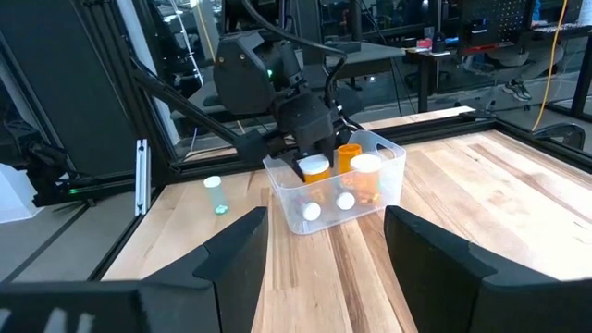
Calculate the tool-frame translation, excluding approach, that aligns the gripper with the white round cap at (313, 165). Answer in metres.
right 0.004 and down 0.098
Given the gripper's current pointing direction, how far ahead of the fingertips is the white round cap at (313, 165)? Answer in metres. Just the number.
0.320
